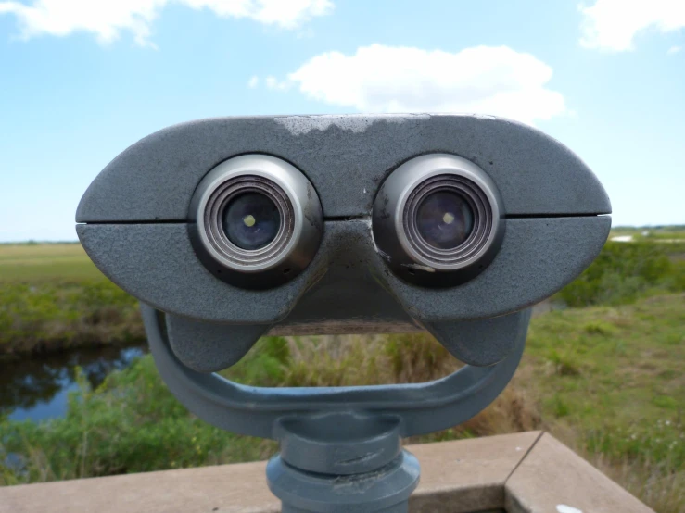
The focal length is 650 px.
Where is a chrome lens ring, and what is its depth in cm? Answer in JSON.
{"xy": [286, 233], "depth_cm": 21.8}
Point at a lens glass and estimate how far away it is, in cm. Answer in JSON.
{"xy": [251, 220], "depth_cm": 22.3}
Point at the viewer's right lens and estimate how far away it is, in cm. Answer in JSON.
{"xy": [444, 219], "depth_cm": 22.3}
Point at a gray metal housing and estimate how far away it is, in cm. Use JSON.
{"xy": [347, 248], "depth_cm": 23.9}
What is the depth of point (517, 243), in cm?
23.4
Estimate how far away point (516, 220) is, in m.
0.233
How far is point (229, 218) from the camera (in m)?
0.222
